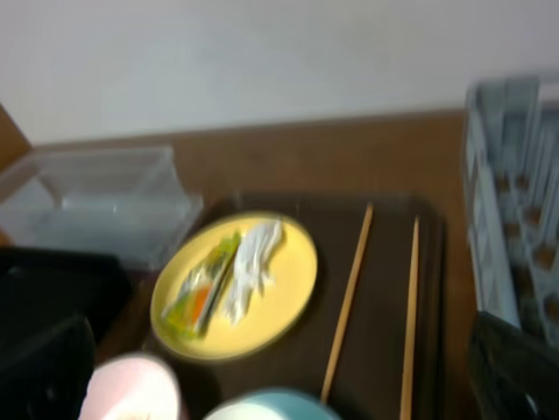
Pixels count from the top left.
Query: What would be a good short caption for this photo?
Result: A yellow plate holding a wrapper and a white scrap sits beside two thin sticks on a dark surface.
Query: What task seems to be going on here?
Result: It looks like a table is being cleared, with dishes and rubbish to be sorted into containers.
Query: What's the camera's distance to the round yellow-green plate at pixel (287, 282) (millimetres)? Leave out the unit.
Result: 399
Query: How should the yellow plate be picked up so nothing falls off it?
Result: Grip the rim and keep it level.
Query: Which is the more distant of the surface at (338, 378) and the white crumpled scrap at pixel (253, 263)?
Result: white crumpled scrap at pixel (253, 263)
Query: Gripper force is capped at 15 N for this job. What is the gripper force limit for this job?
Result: The gripper force limit is 15 N.
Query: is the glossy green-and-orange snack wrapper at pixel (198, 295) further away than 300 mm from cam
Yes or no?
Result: Yes
